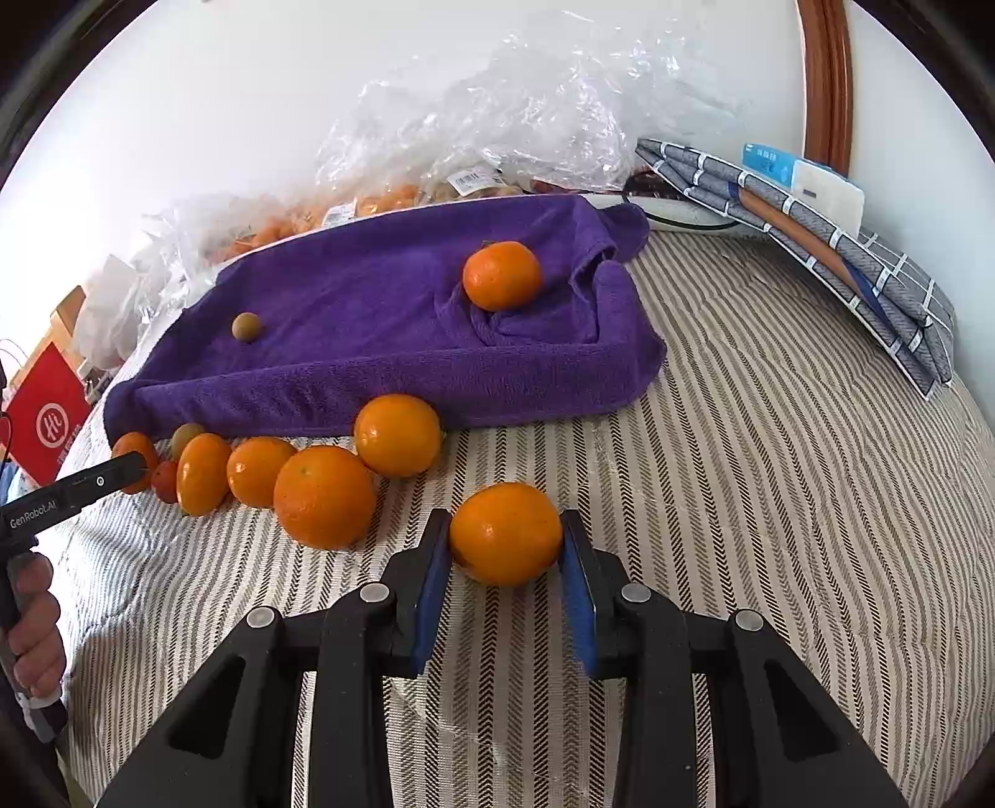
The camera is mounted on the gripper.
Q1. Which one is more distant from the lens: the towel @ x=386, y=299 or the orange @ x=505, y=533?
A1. The towel.

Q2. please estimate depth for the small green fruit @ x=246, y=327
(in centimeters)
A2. Approximately 23.0 cm.

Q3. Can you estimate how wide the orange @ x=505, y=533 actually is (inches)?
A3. Approximately 1.2 in.

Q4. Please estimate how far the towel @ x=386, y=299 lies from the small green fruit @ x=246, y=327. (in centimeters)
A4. Approximately 11.3 cm.

